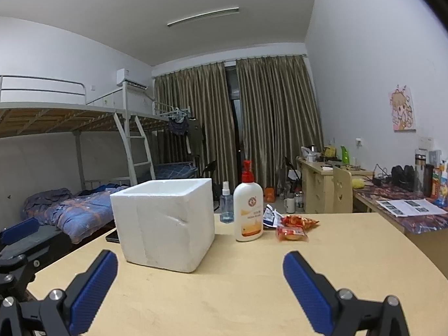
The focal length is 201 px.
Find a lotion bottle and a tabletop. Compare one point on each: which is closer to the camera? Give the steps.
Lotion bottle: at (249, 211), depth ≈ 45.2 cm
Tabletop: at (232, 314), depth ≈ 24.8 cm
Compare the depths: 24.8 < 45.2
Closer: tabletop
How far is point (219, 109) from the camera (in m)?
3.565
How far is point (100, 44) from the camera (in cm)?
237.8
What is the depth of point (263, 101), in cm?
323.6
